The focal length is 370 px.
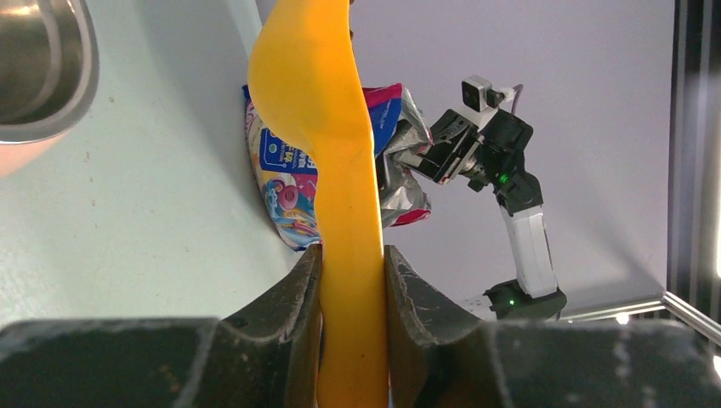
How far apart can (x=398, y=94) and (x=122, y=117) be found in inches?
9.90

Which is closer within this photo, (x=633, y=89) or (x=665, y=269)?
(x=633, y=89)

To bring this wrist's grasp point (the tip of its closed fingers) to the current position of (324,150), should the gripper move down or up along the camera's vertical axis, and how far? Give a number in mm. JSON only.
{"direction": "up", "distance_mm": 37}

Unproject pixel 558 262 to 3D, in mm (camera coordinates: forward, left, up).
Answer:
(1026, -551, -162)

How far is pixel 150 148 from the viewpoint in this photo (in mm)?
305

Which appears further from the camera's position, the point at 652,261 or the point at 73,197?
the point at 652,261

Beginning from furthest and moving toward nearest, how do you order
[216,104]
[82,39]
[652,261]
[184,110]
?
[652,261] > [216,104] > [184,110] > [82,39]

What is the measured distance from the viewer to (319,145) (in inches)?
5.17

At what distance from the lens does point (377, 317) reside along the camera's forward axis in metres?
0.113

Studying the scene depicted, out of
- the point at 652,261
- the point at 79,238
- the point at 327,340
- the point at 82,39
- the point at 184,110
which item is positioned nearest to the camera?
the point at 327,340

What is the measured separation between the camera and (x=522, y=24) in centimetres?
86.1

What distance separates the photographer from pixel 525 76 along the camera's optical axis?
0.892 metres

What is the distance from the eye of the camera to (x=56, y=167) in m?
0.211

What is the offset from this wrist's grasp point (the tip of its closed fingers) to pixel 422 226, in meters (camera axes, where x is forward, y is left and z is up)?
(0.852, -0.164, -0.041)

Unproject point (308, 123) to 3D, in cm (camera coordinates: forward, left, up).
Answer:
(13.2, 2.0, 2.9)

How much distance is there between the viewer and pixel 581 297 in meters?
1.053

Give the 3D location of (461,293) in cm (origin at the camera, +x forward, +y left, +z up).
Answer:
(104.8, -28.1, -25.5)

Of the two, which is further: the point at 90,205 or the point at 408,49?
the point at 408,49

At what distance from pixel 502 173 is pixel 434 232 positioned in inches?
16.99

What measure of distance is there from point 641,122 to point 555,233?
1.149 feet

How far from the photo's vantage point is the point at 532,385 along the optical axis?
0.031m

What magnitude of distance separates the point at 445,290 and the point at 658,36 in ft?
2.715

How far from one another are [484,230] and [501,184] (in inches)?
17.17

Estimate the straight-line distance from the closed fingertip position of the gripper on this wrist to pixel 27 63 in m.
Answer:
0.176

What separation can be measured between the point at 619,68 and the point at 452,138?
26.26 inches

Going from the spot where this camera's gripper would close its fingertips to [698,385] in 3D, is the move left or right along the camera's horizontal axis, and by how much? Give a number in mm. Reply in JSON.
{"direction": "right", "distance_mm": 30}

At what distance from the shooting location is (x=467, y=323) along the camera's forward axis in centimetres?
7.3
